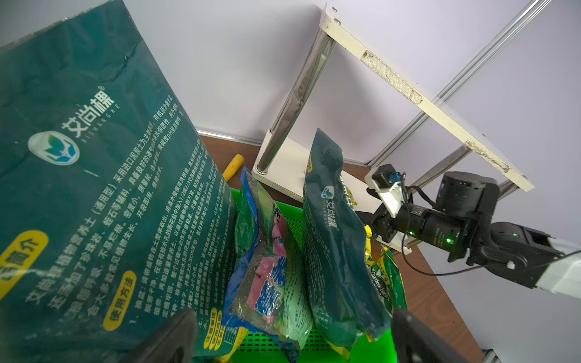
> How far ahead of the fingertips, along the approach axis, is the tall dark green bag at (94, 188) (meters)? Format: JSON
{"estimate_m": 0.043}
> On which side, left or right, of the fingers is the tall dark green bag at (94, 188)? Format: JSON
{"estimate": "left"}
